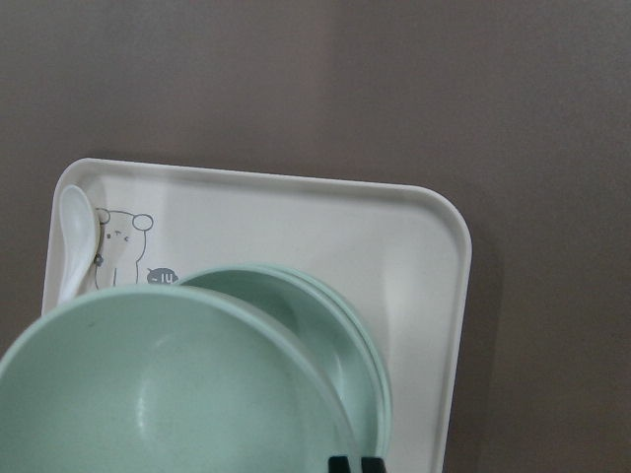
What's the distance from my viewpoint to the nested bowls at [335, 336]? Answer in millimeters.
252 millimeters

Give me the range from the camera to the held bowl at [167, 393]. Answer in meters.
0.208 meters

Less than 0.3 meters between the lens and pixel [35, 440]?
Yes

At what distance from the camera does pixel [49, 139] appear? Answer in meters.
0.369 meters

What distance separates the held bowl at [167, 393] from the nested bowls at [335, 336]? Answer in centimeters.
9.2 centimeters

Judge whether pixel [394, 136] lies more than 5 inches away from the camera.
Yes

